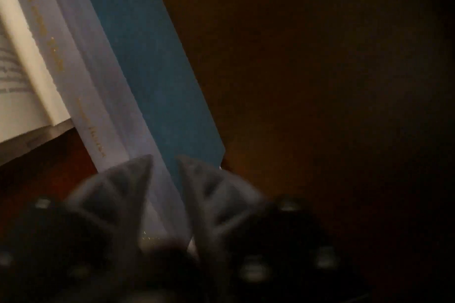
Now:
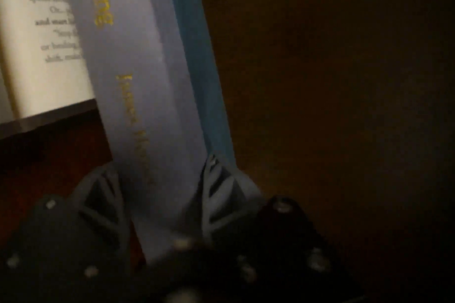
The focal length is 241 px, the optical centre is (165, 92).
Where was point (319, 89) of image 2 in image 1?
[271, 65]
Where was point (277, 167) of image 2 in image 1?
[256, 136]
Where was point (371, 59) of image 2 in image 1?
[306, 32]
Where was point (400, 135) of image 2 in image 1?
[348, 87]
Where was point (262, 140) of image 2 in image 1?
[238, 117]
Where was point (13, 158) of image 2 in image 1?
[47, 161]
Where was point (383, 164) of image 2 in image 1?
[342, 113]
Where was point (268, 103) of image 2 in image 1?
[234, 86]
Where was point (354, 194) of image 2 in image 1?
[325, 144]
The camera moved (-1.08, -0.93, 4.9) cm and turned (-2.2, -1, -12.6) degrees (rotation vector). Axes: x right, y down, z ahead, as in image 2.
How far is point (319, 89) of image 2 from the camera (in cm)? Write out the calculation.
In image 1: (271, 65)
Lens distortion: too large to triangulate
Depth ≈ 18.9 cm
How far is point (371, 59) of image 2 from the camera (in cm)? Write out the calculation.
In image 1: (306, 32)
Lens distortion: too large to triangulate
Depth ≈ 16.5 cm
